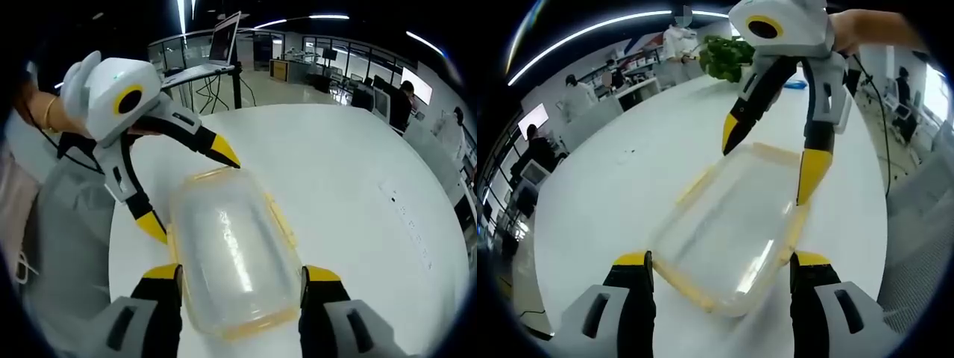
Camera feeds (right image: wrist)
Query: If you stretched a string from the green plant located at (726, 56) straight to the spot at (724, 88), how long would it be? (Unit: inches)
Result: 7.9
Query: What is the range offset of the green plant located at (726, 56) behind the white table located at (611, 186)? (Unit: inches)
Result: 8.1
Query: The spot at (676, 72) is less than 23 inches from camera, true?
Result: no
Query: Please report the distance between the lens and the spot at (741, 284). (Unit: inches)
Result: 5.1
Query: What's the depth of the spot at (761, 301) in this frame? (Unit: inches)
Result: 5.1
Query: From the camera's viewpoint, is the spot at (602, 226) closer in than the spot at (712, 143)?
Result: yes
